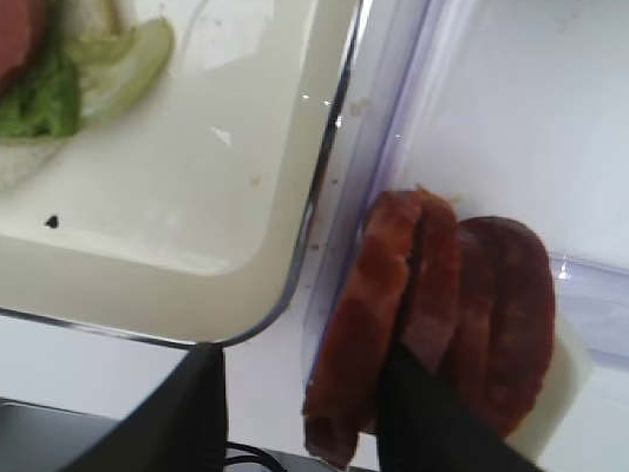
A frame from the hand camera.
Find the distance between the surface at (516, 82) and the camera.
Answer:
157 millimeters
What's the depth of the surface at (537, 290) in this frame?
Answer:
131 millimeters
need distance the surface at (509, 228) to the surface at (537, 290)
Answer:
18 millimeters
Give me the depth of the surface at (614, 145).
Answer:
164 millimeters
